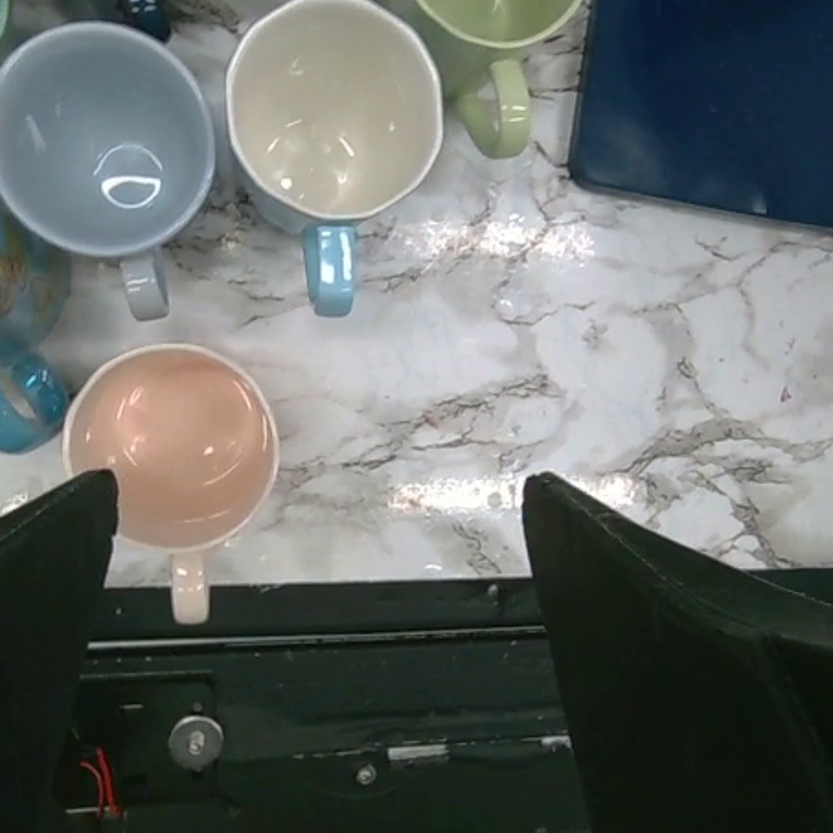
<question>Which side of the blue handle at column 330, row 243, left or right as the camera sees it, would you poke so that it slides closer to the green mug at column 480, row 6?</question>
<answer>left</answer>
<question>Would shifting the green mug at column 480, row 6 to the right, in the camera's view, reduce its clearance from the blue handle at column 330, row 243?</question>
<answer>no</answer>
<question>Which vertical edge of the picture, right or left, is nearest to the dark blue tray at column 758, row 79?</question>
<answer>right</answer>
